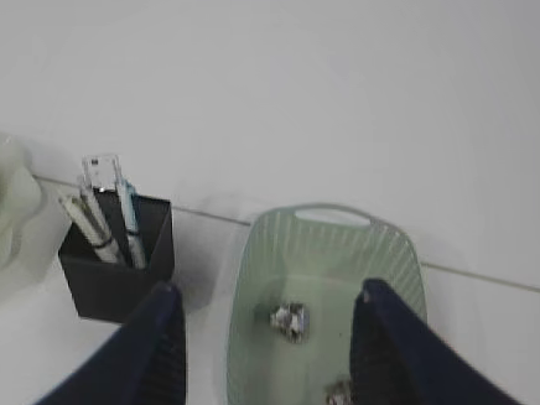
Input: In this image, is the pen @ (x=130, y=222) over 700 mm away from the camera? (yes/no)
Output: no
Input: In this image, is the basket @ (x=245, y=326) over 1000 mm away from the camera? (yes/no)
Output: no
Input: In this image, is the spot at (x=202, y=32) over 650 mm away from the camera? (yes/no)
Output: yes
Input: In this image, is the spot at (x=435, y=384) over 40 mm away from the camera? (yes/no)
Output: yes
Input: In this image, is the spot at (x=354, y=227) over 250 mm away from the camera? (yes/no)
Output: yes
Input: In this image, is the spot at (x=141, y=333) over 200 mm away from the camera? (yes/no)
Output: no
